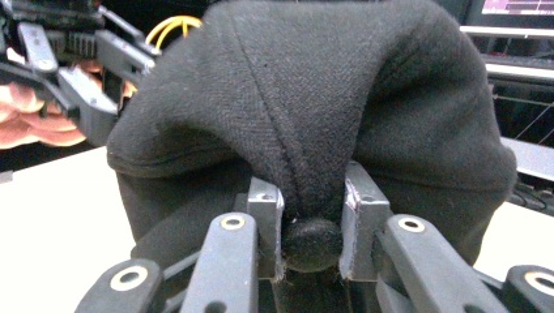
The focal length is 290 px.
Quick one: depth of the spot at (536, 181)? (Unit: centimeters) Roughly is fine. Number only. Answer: 161
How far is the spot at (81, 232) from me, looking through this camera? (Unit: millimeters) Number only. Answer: 371
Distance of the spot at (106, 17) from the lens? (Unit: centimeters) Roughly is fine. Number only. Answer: 22
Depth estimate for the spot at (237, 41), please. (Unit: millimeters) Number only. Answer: 88
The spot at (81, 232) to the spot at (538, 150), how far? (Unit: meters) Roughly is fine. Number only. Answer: 1.83
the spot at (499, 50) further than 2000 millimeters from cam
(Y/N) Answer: N
